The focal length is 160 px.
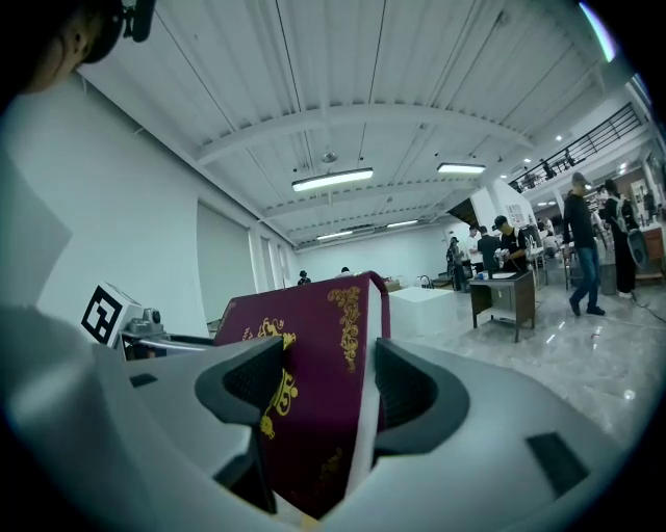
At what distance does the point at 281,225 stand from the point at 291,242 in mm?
680

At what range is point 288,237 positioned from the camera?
14.369 ft

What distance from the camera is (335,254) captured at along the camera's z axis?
15.977ft

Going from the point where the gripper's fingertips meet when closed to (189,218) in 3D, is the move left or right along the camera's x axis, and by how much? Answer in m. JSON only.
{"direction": "left", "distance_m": 1.524}

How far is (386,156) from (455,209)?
376.6 cm

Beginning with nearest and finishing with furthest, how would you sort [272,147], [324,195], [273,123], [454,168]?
1. [273,123]
2. [272,147]
3. [454,168]
4. [324,195]

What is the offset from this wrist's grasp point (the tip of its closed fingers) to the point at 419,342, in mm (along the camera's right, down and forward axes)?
(1318, 1134, 1863)

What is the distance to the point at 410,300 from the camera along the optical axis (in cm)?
242.8

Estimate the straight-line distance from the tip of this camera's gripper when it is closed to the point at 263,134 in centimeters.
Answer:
184.9

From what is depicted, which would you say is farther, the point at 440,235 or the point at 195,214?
the point at 440,235

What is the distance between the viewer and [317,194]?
300.7cm

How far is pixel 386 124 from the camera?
1505 mm

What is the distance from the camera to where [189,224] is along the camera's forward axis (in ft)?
4.373

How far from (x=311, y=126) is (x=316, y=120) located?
83 millimetres

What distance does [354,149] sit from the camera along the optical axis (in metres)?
1.916

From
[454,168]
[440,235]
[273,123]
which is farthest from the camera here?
[440,235]

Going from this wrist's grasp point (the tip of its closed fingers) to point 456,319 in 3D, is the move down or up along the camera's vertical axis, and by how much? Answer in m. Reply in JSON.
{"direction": "down", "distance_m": 0.903}

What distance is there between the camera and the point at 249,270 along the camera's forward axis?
2.761 m

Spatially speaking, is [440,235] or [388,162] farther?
[440,235]

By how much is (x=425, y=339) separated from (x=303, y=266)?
12.525 ft

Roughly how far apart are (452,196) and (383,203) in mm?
2207

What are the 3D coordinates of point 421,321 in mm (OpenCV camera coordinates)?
(1428, 938, 2158)

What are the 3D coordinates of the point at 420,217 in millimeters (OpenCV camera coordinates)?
(2935, -1435, 4581)

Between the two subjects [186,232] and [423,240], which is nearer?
[186,232]

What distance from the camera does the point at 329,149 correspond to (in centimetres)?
169.5

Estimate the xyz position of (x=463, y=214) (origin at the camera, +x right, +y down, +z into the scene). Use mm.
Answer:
(4378, -1556, 4130)

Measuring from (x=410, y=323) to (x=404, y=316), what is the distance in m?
0.247
